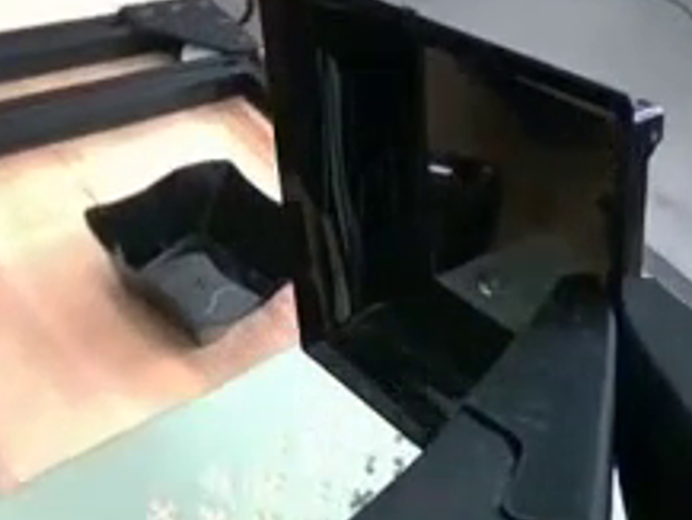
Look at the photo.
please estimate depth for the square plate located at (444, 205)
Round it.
13 cm.
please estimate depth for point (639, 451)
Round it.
9 cm.
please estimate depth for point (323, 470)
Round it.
27 cm.
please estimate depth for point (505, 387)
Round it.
8 cm.
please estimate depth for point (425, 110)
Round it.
13 cm.
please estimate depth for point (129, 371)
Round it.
47 cm.
